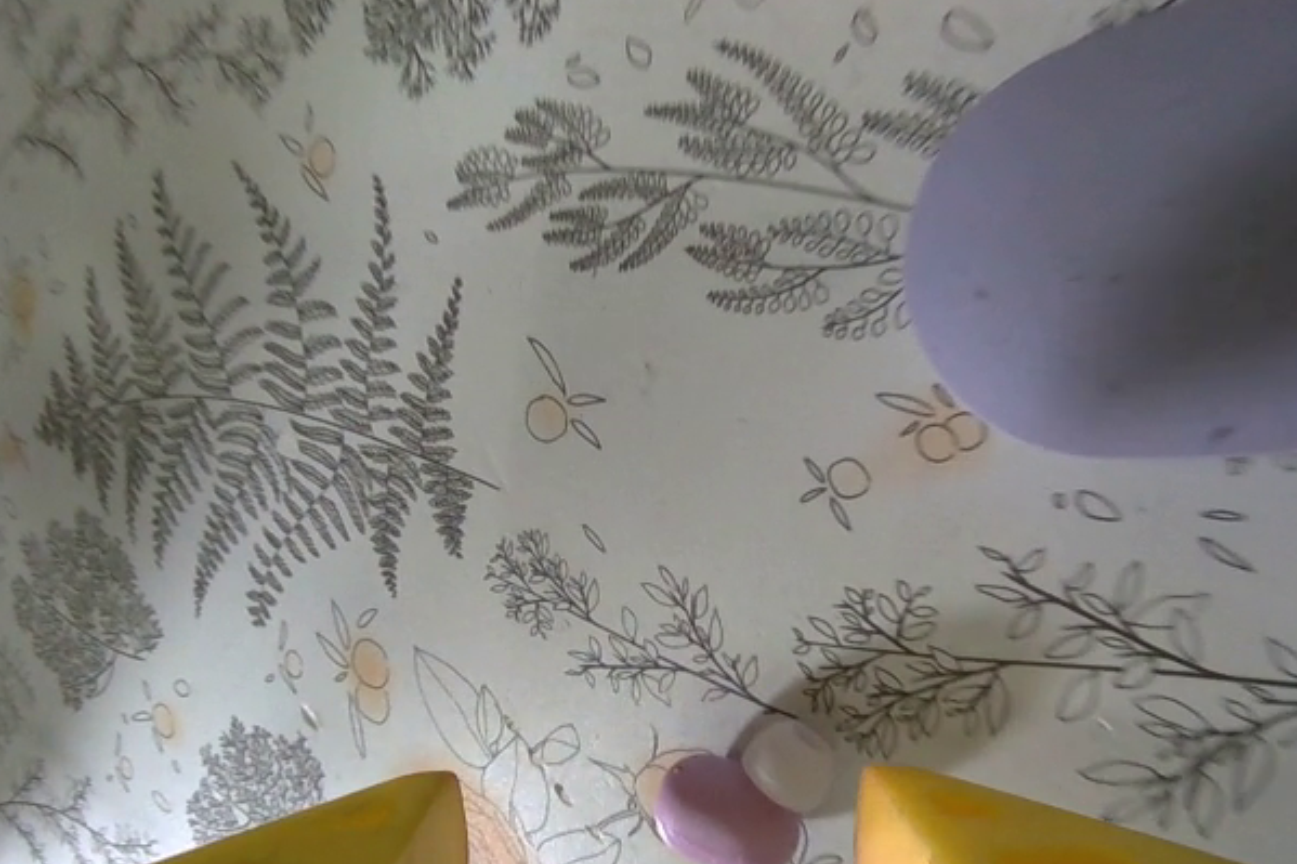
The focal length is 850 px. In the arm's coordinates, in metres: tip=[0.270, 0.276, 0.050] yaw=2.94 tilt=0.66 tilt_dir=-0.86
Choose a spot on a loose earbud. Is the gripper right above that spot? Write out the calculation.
Loose earbud: at (728, 810)
Spot straight below the gripper: (765, 735)
Gap right in the picture ≈ -0.004 m
Gap up in the picture ≈ -0.010 m
Picture right, in the arm's axes = (cos(yaw), sin(yaw)) = (cos(2.94), sin(2.94)) = (-0.980, 0.200)
Picture up, in the arm's axes = (-sin(yaw), cos(yaw)) = (-0.200, -0.980)
Move = gap right × picture right + gap up × picture up = -0.004 × (-0.980, 0.200) + (-0.010) × (-0.200, -0.980) = (0.006, 0.009) m
Goal = tip + move = (0.270, 0.276) + (0.006, 0.009) = (0.276, 0.285) m
Distance to move = √(0.006² + 0.009²) = 0.011 m
Lined up (within 0.02 m)? 0.011 < 0.02, so yes
